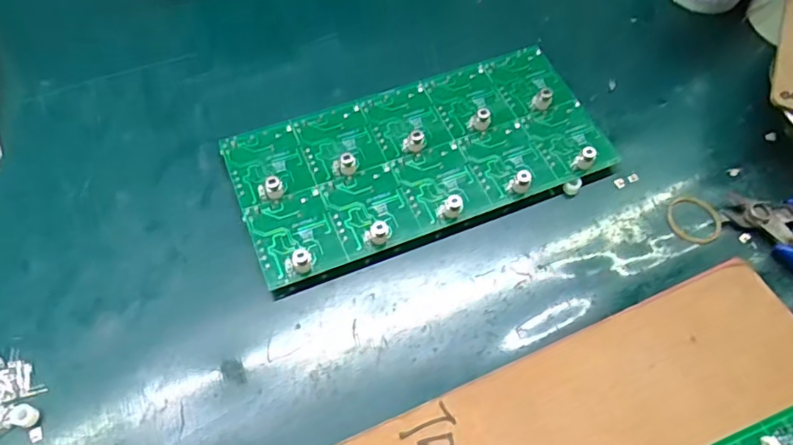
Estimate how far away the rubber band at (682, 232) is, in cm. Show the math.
Edges: (666, 220), (723, 220)
Real size ≈ 3.4 cm
Size in pixels = 723 - 666 = 57 px
Focal length ≈ 560 px
Depth = focal length × real size / size in pixels = 560 × 3.4 / 57 = 33.4 cm
